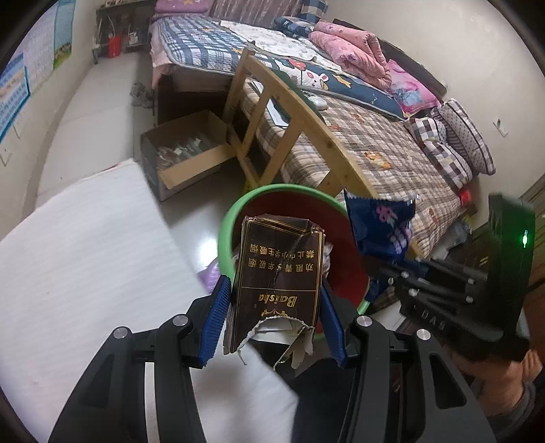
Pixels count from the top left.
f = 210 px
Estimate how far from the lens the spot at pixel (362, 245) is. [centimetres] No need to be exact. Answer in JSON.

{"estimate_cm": 18}

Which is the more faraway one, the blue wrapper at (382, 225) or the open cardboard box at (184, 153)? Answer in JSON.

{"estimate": "open cardboard box"}

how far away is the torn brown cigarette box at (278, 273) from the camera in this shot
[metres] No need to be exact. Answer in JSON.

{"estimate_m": 0.11}

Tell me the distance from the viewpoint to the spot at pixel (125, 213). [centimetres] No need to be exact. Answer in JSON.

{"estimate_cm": 24}

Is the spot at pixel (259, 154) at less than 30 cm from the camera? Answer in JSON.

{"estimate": false}

